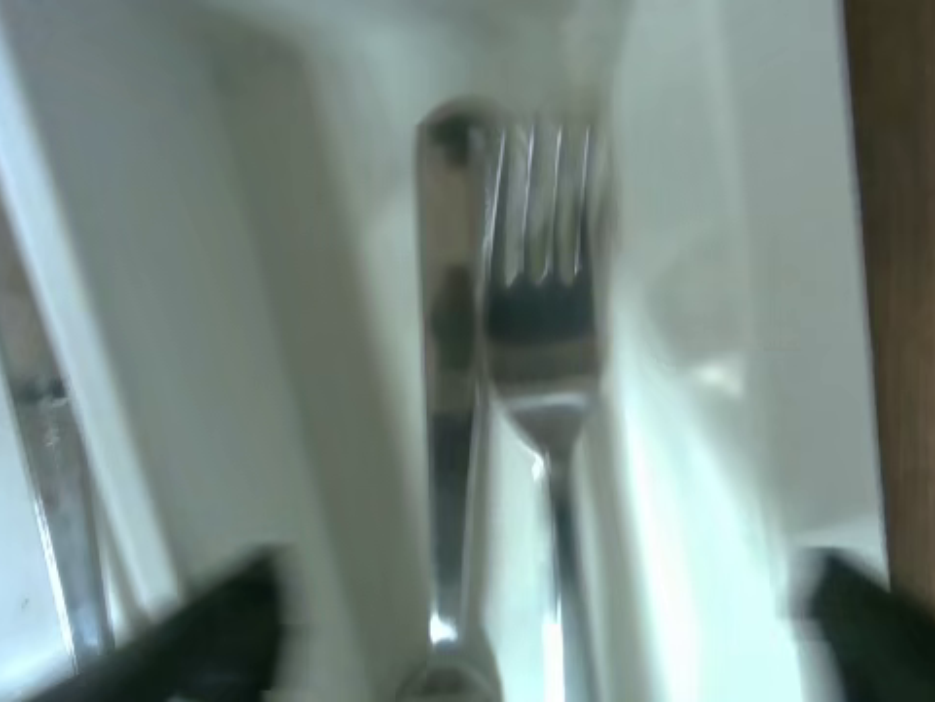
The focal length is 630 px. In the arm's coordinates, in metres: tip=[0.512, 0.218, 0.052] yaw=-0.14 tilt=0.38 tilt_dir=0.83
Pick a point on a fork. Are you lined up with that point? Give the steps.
Fork: pixel (540, 332)
Going straight down, the gripper lands at: (494, 470)
Offset right in the image ≈ 0.011 m
Offset up in the image ≈ 0.033 m
Image right, in the arm's axes = (cos(yaw), sin(yaw)) = (cos(-0.14), sin(-0.14)) = (0.990, -0.140)
Image up, in the arm's axes = (-sin(yaw), cos(yaw)) = (0.140, 0.990)
Move = offset right * image right + offset up * image up = 0.011 * (0.990, -0.140) + 0.033 * (0.140, 0.990) = (0.016, 0.031) m
Goal = tip + move = (0.512, 0.218) + (0.016, 0.031) = (0.528, 0.249) m
Distance to move = sqrt(0.016^2 + 0.031^2) = 0.035 m
Lined up (within 0.02 m)? 0.035 >= 0.02, so no
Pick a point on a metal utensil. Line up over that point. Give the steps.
Metal utensil: pixel (458, 133)
Going straight down, the gripper lands at: (494, 470)
Offset right in the image ≈ -0.008 m
Offset up in the image ≈ 0.076 m
Image right, in the arm's axes = (cos(yaw), sin(yaw)) = (cos(-0.14), sin(-0.14)) = (0.990, -0.140)
Image up, in the arm's axes = (-sin(yaw), cos(yaw)) = (0.140, 0.990)
Move = offset right * image right + offset up * image up = -0.008 * (0.990, -0.140) + 0.076 * (0.140, 0.990) = (0.003, 0.076) m
Goal = tip + move = (0.512, 0.218) + (0.003, 0.076) = (0.515, 0.294) m
Distance to move = sqrt(0.003^2 + 0.076^2) = 0.076 m
Lined up before moving (within 0.02 m)? 0.076 >= 0.02, so no
